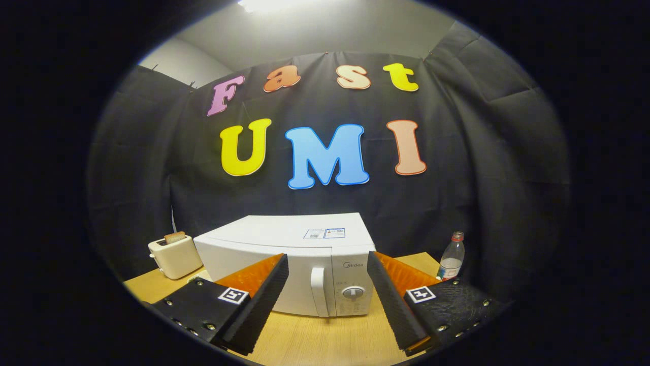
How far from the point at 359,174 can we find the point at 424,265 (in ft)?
1.589

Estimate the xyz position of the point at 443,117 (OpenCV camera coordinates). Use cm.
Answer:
(54.2, -39.7, 58.6)

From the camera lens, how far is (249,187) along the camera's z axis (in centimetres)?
72.4

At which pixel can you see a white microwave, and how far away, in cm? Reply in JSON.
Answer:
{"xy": [285, 248], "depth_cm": 25.6}

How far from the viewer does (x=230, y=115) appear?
29.09 inches

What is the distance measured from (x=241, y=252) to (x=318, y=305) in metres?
0.184

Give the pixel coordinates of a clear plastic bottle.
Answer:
(452,256)

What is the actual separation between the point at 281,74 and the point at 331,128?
0.548 m

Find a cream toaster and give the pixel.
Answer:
(175,255)

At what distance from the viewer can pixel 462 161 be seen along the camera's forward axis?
561 millimetres

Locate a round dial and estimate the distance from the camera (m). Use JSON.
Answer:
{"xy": [352, 292], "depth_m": 0.232}

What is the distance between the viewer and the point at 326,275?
236mm

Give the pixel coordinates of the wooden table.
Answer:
[315, 341]

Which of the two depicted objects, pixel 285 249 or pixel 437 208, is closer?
pixel 285 249

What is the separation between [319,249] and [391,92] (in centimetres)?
86.1

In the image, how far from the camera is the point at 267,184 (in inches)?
28.34

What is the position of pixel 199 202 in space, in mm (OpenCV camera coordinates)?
(-728, 84, 722)

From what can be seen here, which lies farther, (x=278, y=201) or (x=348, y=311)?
(x=278, y=201)

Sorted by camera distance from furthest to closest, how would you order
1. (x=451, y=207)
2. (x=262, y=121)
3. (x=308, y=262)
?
(x=262, y=121)
(x=451, y=207)
(x=308, y=262)

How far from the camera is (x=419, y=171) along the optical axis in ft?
2.157

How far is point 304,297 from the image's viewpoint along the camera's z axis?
0.249 m

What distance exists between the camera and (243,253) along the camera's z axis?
24.9 cm
